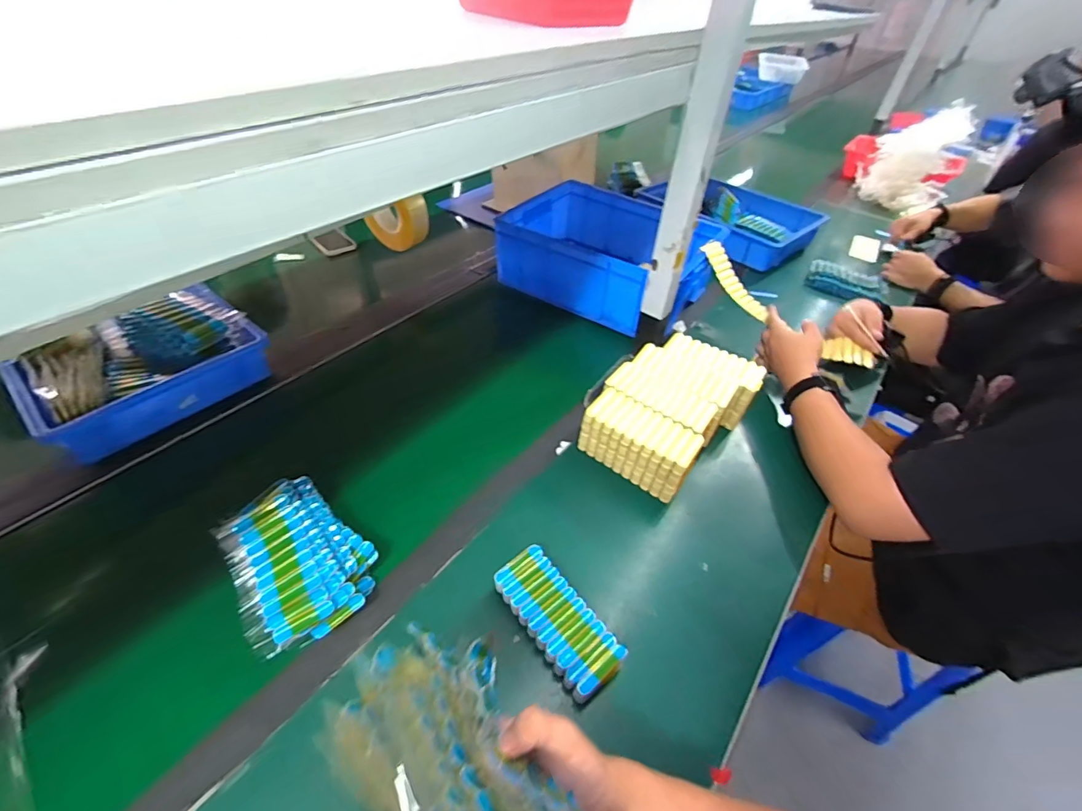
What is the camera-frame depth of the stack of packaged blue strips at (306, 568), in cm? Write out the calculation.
Edge pixels: (248, 641), (374, 545)
Physical size across the view ≈ 18.3 cm
Size in pixels = √((374 − 248)² + (641 − 545)²) = 158 px
Focal length ≈ 460 px
Distance = focal length × physical size ÷ size in pixels = 460 × 18.3 ÷ 158 = 53.3 cm
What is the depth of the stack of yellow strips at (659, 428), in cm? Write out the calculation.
Edge pixels: (708, 343), (623, 477)
Physical size across the view ≈ 24.8 cm
Size in pixels = √((708 − 623)² + (477 − 343)²) = 159 px
Distance = focal length × physical size ÷ size in pixels = 460 × 24.8 ÷ 159 = 71.7 cm
